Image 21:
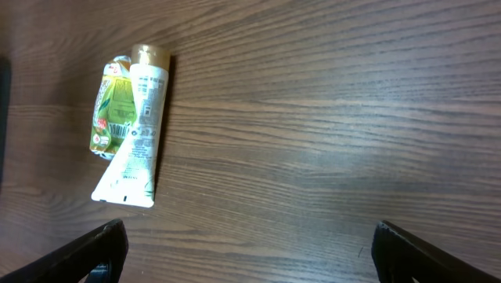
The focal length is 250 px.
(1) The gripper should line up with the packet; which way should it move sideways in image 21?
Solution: Left
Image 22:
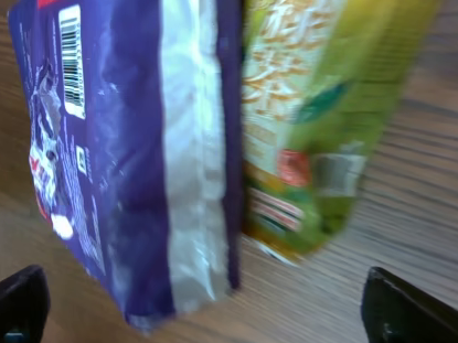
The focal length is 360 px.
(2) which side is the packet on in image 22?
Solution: Left
